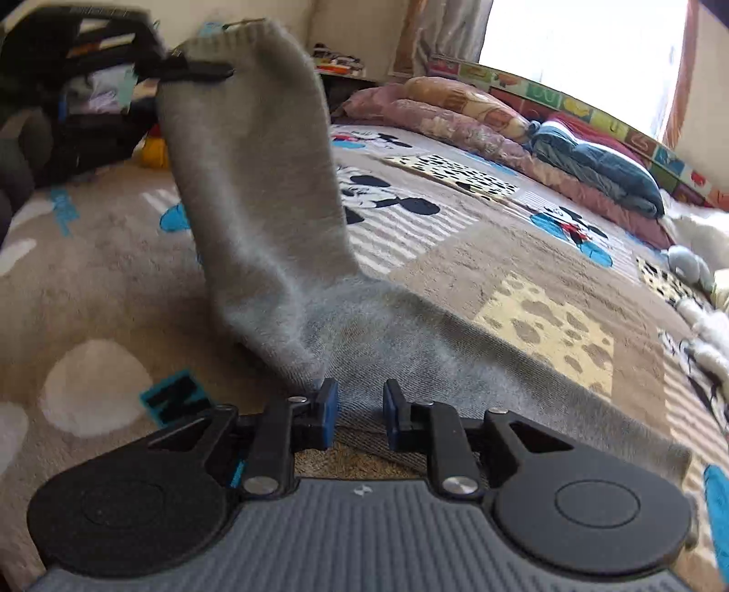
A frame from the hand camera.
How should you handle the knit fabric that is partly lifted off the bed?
Pinch it gently by an edge and move slowly so the knit doesn't snag or stretch.
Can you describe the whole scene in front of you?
I'm looking across a bed covered with a Mickey Mouse patterned blanket, with folded bedding along the far side and a bright window behind it. A piece of knit fabric lies partly on the bed, and a gripper at the upper left is holding one end of it up. My own gripper jaws are in the foreground.
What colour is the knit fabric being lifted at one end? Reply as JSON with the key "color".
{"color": "grey"}
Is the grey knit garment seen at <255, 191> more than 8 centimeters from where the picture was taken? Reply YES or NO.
YES
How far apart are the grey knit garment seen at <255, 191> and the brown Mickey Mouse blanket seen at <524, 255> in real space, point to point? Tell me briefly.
roughly 34.1 centimeters
